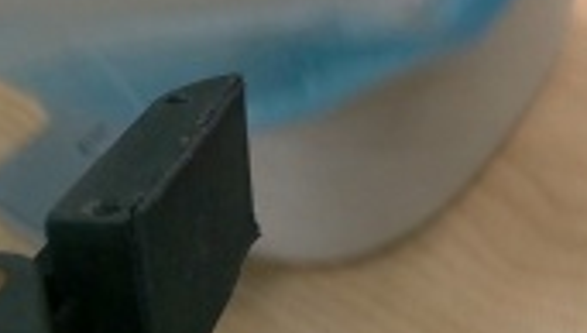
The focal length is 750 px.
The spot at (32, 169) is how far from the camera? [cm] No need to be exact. 23 cm.
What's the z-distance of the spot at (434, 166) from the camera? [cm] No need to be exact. 21 cm.
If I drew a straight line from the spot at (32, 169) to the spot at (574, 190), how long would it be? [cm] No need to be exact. 16 cm.
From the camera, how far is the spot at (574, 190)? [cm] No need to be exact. 22 cm.
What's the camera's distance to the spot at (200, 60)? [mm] 154 mm.
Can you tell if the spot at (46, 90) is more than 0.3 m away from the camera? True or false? False.
